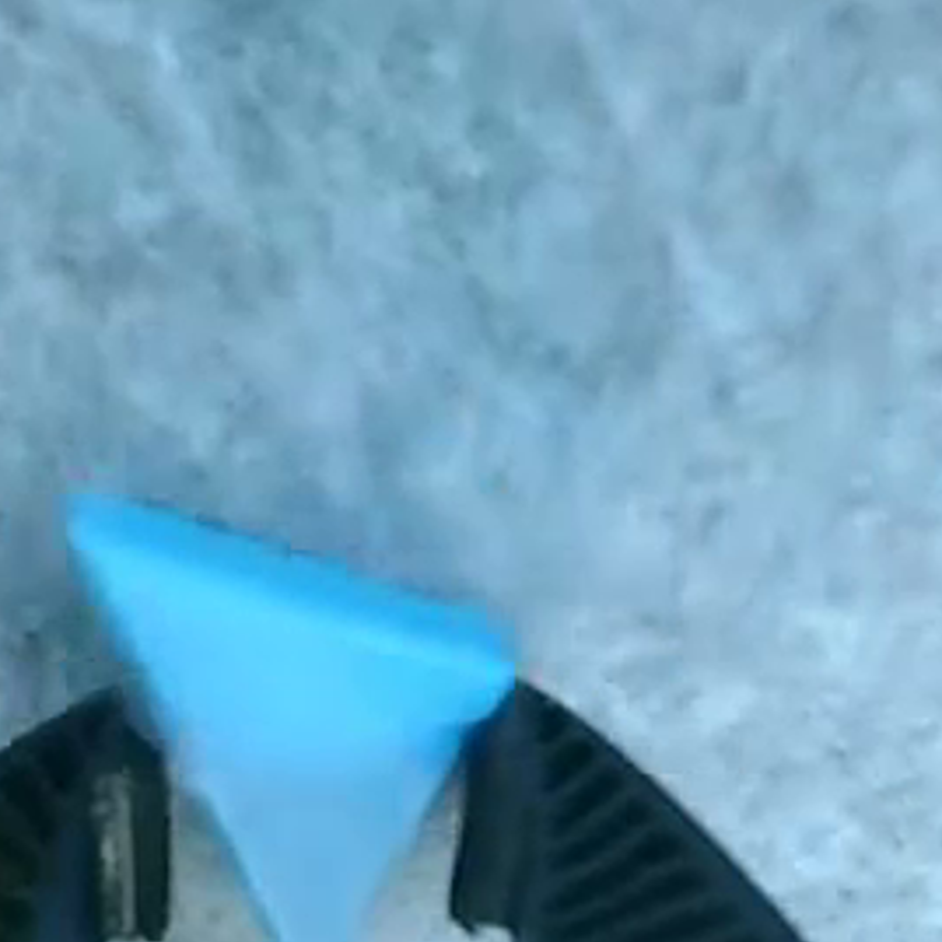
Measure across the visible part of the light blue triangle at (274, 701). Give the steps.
True size: about 2.3 cm
Opposite edges: (168, 761), (449, 603)
Size in pixels = sqrt((449 - 168)^2 + (761 - 603)^2) = 322 px
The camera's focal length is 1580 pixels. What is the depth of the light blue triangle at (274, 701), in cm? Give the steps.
Distance from the camera = focal length * true size / size in pixels = 1580 * 2.3 / 322 = 11.3 cm
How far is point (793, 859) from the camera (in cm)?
12.9
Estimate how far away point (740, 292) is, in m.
0.10
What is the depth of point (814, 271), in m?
0.10
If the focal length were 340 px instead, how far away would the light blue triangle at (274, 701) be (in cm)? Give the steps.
Distance from the camera = focal length * true size / size in pixels = 340 * 2.3 / 322 = 2.4 cm
